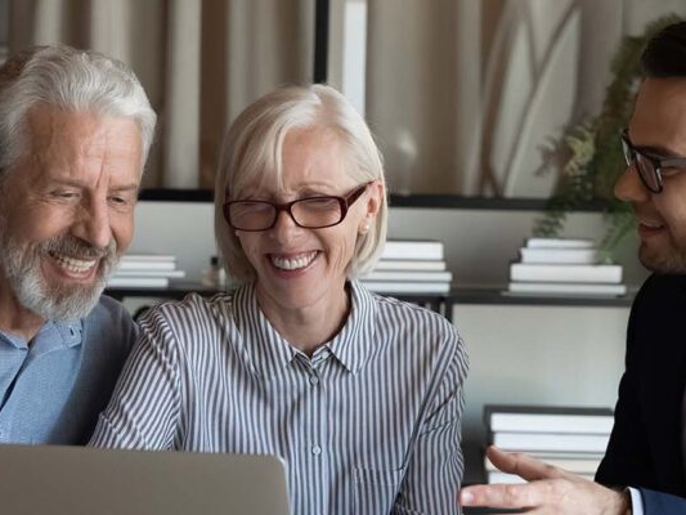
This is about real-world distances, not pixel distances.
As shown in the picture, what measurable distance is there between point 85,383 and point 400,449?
0.51m

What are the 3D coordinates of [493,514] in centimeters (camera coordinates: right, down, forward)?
(42, 72, 372)

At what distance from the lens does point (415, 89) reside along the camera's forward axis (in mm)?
4021

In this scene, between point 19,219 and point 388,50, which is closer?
point 19,219

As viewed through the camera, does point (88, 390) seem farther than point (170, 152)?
No

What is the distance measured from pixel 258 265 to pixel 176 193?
1958 mm

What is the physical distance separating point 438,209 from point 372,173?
197 cm

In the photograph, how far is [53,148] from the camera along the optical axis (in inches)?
78.7

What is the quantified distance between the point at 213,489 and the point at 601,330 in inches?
111

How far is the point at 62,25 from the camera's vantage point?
3949mm

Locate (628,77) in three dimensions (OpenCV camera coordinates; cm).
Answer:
(85, -53, 396)

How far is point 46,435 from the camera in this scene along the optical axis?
6.76ft

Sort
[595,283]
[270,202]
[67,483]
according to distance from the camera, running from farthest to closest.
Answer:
1. [595,283]
2. [270,202]
3. [67,483]

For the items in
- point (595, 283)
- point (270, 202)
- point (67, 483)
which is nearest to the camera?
point (67, 483)

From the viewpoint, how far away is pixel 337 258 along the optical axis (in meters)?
2.03

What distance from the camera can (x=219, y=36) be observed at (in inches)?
157

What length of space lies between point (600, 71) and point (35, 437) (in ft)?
8.11

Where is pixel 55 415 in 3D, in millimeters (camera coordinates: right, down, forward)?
(-447, 246, 2060)

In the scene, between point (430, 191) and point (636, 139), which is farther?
point (430, 191)

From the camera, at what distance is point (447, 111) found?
13.3 feet

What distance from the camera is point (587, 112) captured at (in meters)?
4.00

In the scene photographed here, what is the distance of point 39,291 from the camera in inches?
78.5

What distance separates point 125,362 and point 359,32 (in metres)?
2.07
